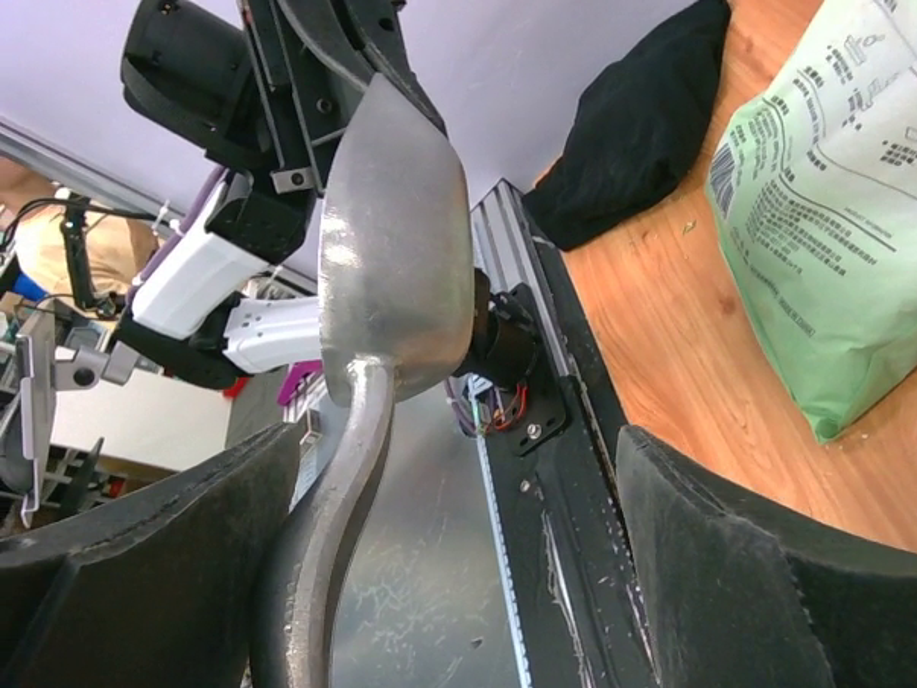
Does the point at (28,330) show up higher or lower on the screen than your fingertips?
Higher
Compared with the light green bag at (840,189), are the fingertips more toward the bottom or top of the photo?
Bottom
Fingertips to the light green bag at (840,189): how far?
Roughly 11.0 in
